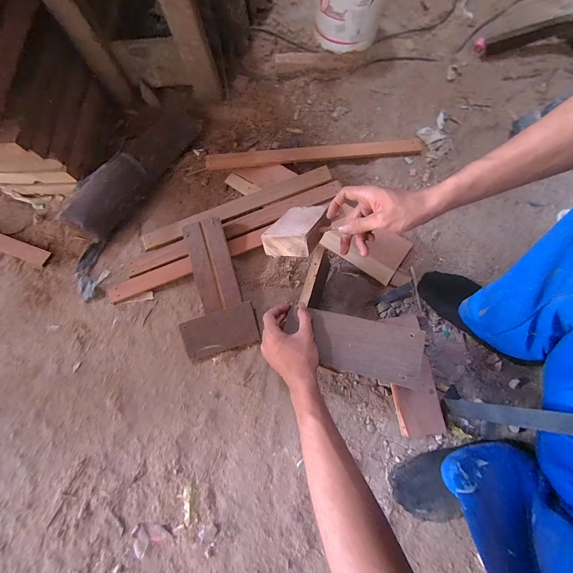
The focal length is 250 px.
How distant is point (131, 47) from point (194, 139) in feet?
0.74

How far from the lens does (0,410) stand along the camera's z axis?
0.49m

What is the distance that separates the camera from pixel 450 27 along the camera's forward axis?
763mm

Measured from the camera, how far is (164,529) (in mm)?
441

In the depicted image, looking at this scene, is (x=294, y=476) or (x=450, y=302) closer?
(x=294, y=476)

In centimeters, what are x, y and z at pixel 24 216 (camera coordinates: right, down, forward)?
(-63.0, -17.0, 61.0)

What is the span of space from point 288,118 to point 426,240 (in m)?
0.48

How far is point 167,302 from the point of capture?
54.1cm

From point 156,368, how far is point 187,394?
81mm

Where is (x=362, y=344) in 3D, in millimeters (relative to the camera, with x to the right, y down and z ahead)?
(115, 87, 383)

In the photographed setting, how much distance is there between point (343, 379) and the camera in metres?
0.49

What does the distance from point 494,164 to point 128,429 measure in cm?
70.6

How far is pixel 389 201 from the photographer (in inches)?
13.23

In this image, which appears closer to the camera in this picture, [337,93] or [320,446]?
[320,446]

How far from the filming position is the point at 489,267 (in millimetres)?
555

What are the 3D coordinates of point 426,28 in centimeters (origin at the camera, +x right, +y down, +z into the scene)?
(42.5, -77.9, 76.6)

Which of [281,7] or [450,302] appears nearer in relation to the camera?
[450,302]

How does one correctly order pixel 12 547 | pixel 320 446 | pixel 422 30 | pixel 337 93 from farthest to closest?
pixel 422 30 > pixel 337 93 > pixel 12 547 > pixel 320 446

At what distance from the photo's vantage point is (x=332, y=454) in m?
0.27

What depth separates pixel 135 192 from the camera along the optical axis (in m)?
0.56

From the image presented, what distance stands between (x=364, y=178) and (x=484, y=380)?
1.650 ft

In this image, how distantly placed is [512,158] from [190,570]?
761 millimetres

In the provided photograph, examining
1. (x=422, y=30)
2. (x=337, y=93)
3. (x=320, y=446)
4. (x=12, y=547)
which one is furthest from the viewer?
(x=422, y=30)
